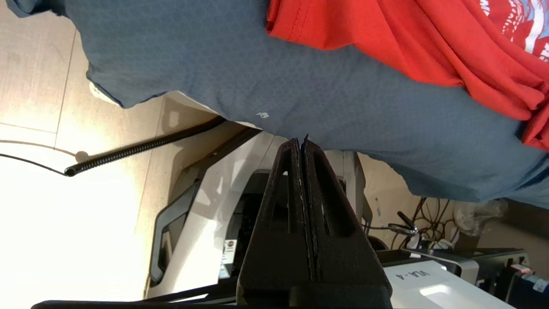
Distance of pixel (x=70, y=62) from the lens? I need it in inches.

~23.6 inches.

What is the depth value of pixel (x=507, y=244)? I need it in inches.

~49.7 inches.

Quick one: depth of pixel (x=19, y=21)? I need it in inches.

~21.9 inches.

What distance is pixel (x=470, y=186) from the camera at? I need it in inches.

~19.0 inches.

